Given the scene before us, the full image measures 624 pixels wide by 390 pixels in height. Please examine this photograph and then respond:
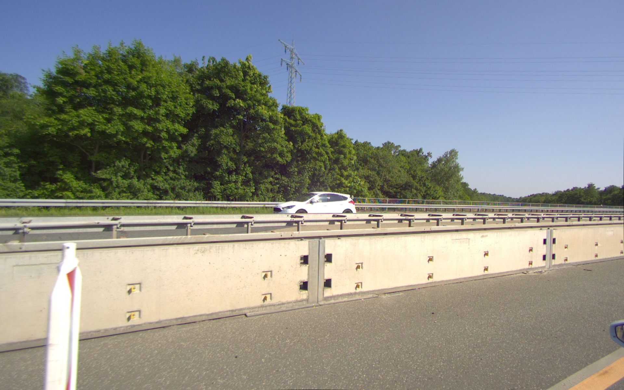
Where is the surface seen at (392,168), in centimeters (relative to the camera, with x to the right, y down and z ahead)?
(1236, -435, 5072)

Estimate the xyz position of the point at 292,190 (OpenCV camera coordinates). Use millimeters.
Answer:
(-1865, -510, 26595)

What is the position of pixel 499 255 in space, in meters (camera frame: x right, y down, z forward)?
(3.69, 1.11, 6.40)

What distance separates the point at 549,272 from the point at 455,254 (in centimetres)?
248

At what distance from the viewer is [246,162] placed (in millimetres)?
23339

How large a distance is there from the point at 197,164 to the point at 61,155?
7.51 m

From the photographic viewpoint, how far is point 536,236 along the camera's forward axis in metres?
6.99

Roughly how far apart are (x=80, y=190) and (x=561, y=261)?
21.7 meters

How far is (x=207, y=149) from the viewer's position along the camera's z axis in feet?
76.8

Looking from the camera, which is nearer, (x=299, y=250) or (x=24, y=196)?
(x=299, y=250)

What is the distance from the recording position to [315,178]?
1113 inches

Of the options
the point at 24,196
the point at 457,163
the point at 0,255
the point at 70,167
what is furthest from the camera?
the point at 457,163

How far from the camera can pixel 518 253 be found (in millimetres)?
6736

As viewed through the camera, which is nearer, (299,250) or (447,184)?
(299,250)

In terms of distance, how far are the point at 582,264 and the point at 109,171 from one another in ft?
69.3

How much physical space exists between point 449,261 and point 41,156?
74.8 ft

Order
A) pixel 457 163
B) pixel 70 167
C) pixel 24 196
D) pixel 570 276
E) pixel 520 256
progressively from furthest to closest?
pixel 457 163 > pixel 70 167 > pixel 24 196 > pixel 520 256 > pixel 570 276

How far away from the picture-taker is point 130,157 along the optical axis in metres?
19.4

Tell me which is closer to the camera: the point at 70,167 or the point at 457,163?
the point at 70,167

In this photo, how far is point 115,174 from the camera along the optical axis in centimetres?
1824

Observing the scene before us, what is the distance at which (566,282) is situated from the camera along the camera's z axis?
19.1ft

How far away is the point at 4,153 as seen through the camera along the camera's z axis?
1754 cm

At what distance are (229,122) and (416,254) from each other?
61.0 feet
